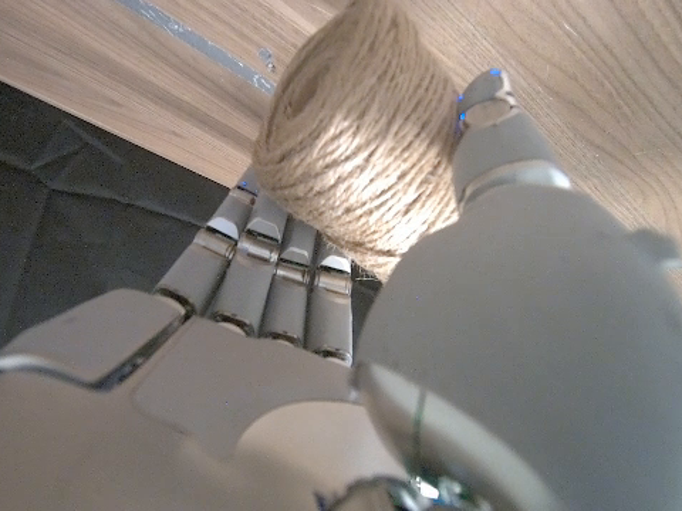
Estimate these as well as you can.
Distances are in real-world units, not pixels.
pixel x=71, y=149 distance from pixel x=212, y=149: 0.209 meters
lens-to-pixel x=71, y=149 distance: 0.423 meters
pixel x=212, y=149 distance to camera: 0.445 meters
pixel x=637, y=66 depth (from camera): 0.258 meters
